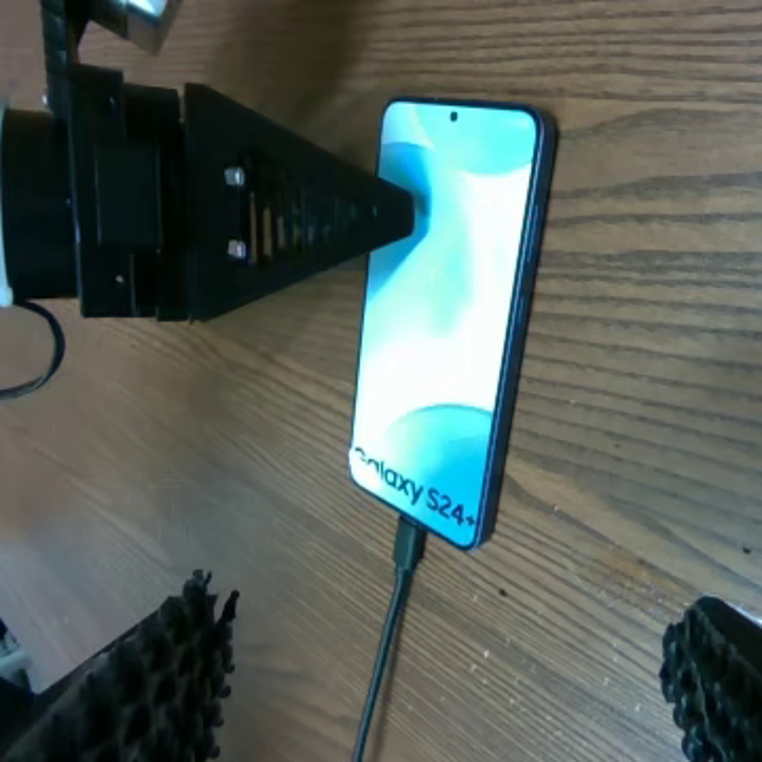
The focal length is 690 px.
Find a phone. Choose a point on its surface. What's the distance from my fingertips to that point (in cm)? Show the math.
Where the fingertips would meet: pixel (466, 630), depth ≈ 9.5 cm
Phone: pixel (466, 151), depth ≈ 22.9 cm
Forward = object depth − fingertip depth = 22.9 − 9.5 = 13.4 cm
Right of the fingertips ≈ 0.0 cm
Down from the fingertips ≈ -11.0 cm
Total distance = √(forward² + right² + down²) = √(13.4² + 0.0² + (-11.0)²) = 17.3 cm
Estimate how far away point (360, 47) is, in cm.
26.7
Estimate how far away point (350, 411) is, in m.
0.302
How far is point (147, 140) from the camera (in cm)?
19.0
